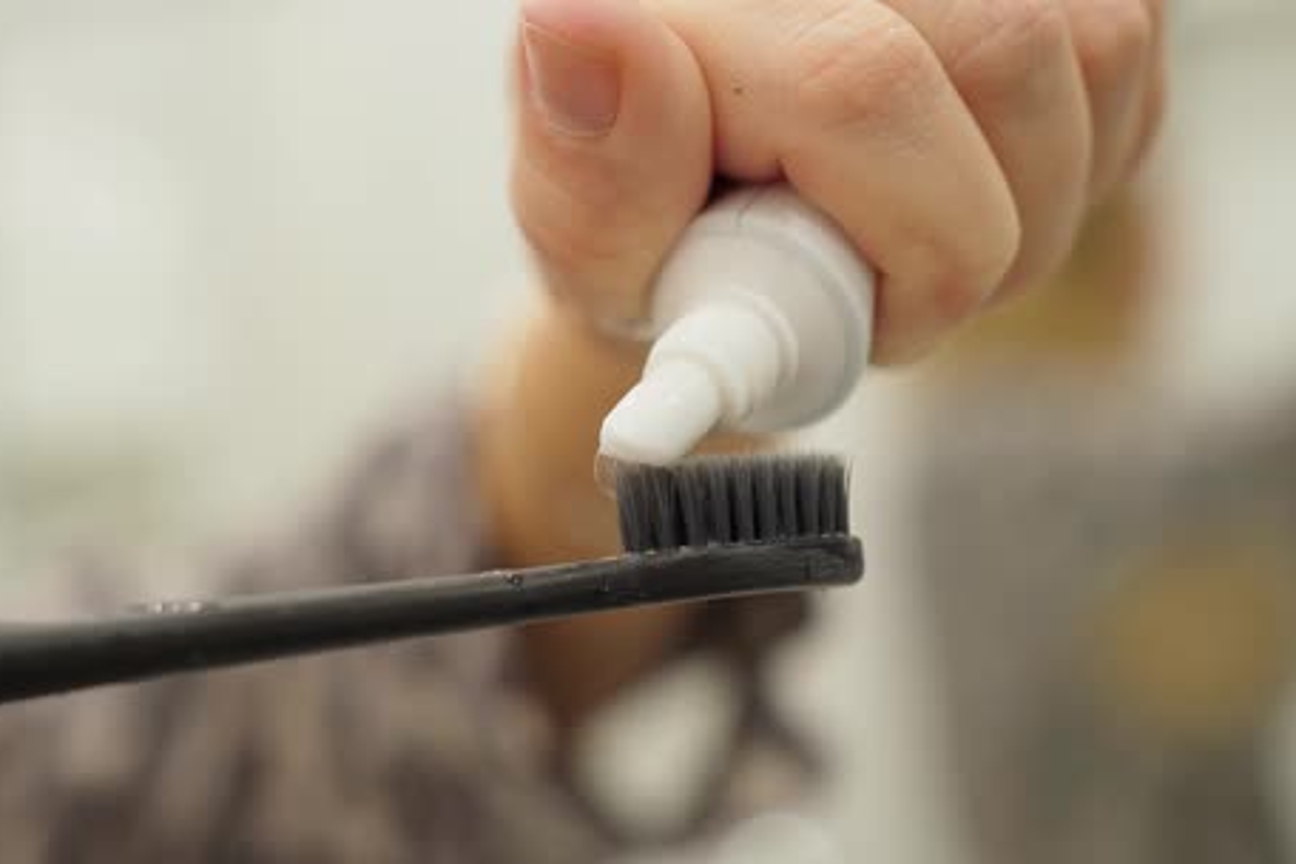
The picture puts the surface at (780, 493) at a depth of 22.8 cm.
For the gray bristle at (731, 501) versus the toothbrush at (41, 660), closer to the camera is the toothbrush.
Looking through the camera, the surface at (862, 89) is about 21.6 cm away.
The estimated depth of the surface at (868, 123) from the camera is 21.7 cm.
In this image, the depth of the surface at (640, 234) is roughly 22.6 cm.
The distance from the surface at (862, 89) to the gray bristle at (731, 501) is 5.1 cm.
